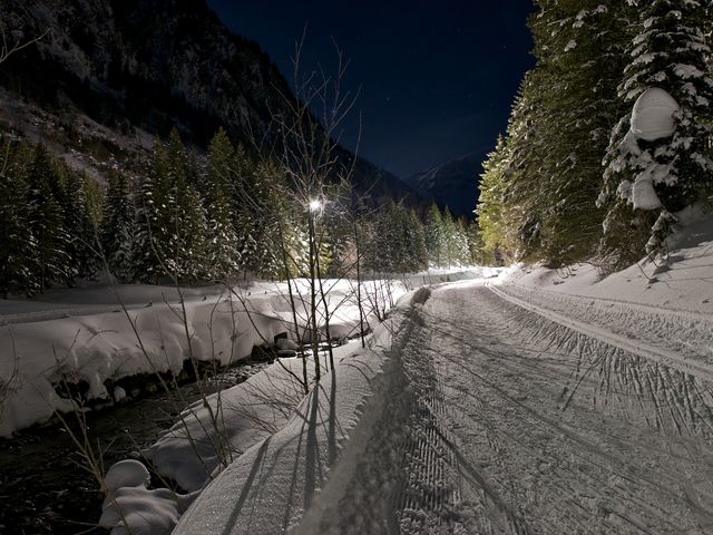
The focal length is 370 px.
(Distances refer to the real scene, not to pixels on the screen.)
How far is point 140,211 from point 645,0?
25.9 metres

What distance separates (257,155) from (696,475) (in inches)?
172

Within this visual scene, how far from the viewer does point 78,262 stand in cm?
3581

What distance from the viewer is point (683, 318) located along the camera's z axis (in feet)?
17.5

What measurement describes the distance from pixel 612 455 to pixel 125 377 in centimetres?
1200

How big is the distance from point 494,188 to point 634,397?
76.6ft

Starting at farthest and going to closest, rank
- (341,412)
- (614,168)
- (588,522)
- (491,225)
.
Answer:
1. (491,225)
2. (614,168)
3. (341,412)
4. (588,522)

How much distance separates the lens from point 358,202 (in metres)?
7.11

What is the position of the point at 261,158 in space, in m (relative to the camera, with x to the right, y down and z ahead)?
(-1.01, -1.15, 3.89)

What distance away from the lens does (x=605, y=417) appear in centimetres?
319

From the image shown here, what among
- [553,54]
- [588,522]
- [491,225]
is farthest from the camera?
[491,225]

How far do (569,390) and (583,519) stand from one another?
1968 mm

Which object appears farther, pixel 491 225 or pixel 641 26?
pixel 491 225

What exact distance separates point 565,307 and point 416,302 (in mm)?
6059

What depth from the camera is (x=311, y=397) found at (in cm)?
392

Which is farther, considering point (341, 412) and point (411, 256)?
point (411, 256)

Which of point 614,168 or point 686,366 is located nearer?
point 686,366

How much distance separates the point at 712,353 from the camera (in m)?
4.10

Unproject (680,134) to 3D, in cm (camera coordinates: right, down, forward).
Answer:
(705, -290, 800)

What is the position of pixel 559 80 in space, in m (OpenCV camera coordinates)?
(6.23, -5.72, 11.26)

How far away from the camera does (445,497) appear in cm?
238

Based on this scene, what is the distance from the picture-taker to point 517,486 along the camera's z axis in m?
2.42

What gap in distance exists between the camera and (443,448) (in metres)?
2.96
